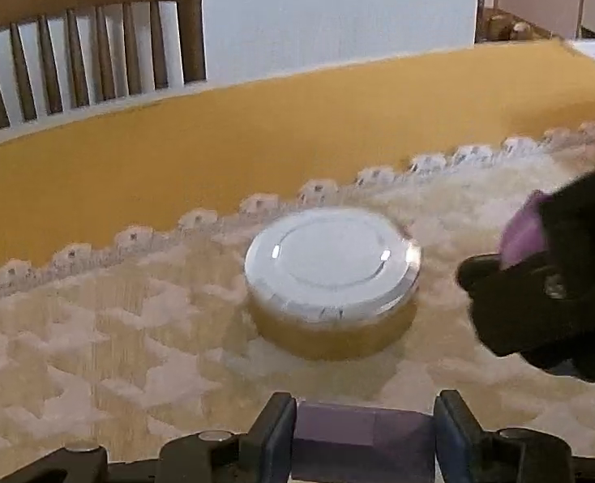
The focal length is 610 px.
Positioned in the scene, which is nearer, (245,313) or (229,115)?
(245,313)

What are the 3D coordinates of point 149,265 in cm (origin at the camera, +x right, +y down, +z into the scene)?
(-7.4, 1.2, 29.9)

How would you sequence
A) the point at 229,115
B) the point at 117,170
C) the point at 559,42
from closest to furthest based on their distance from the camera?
1. the point at 117,170
2. the point at 229,115
3. the point at 559,42

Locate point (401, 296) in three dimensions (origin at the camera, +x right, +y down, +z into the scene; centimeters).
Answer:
(4.1, 2.2, 23.8)

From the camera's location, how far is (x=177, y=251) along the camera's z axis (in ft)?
1.002

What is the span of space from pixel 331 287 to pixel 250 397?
0.055 meters

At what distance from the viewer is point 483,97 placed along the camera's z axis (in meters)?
0.436

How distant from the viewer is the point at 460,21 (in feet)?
4.260

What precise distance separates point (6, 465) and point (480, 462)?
0.188m

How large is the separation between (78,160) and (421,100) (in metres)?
0.247

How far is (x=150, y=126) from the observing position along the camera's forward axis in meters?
0.421

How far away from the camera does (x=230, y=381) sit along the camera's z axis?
0.238m

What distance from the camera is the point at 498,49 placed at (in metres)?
0.523

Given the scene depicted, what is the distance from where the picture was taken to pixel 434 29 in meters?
1.286

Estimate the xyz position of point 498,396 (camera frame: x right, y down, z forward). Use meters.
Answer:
(0.077, 0.060, 0.221)

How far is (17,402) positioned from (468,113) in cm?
34.1

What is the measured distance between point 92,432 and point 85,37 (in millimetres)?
943

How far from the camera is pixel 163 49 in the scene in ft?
3.139

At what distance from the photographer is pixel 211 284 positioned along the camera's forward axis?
11.20 inches

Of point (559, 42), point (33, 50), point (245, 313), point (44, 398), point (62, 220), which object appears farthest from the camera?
point (33, 50)

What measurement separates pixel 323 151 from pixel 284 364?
172mm

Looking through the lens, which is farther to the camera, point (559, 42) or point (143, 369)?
point (559, 42)
